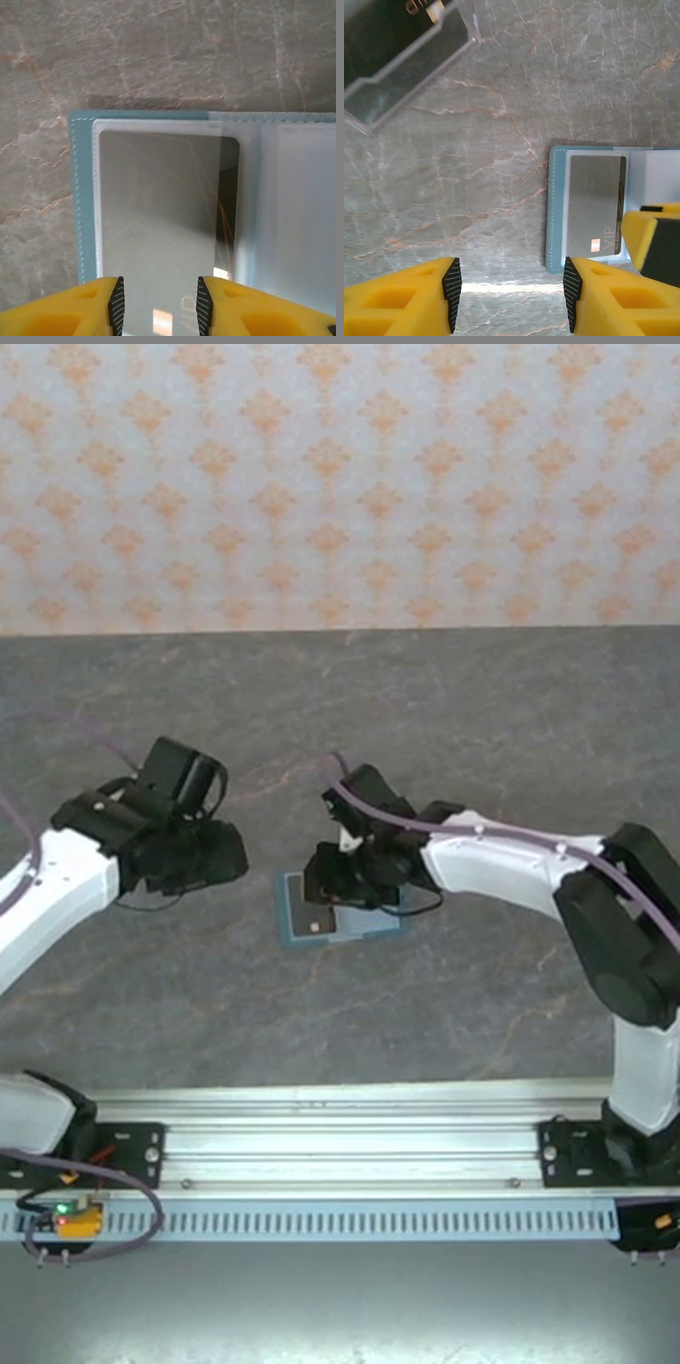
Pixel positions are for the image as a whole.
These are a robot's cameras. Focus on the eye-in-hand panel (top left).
**Which has more distance from the camera: the grey credit card near (164, 213) or point (67, 78)?**
point (67, 78)

**Is it point (137, 28) or point (2, 310) that's farther from the camera?**
point (2, 310)

**Work out how far point (129, 268) is from the camera's viewpoint. In millimetres, please. Number only.**
128

**Compute the depth of point (170, 86) in camera coordinates. In millimetres, please. Number only.**
117

**Could you work out the distance between point (2, 310) and the grey credit card near (164, 213) in millimetres? Number only.**
142

**Could you tell me how far apart point (170, 86) and point (137, 28) really are in millimetres? Number only.**
25

**Point (172, 117) is how far from the camera in millimetres? Number only.**
117

